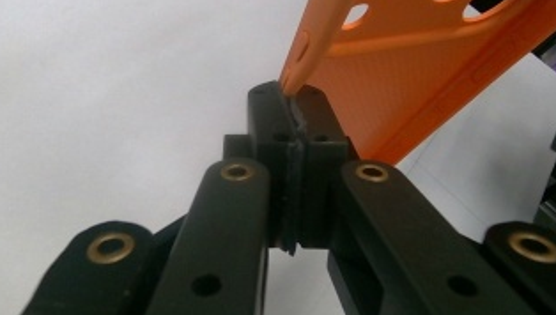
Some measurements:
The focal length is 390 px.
dist the point at (x=293, y=268) to the point at (x=254, y=78)? Answer in cm.
around 14.7 cm
Give an estimate of the distance between the point at (x=383, y=241) and the point at (x=475, y=107). Answer in cm.
around 36.8 cm
Give me the depth of the point at (x=77, y=193). Answer in cm.
around 22.2 cm
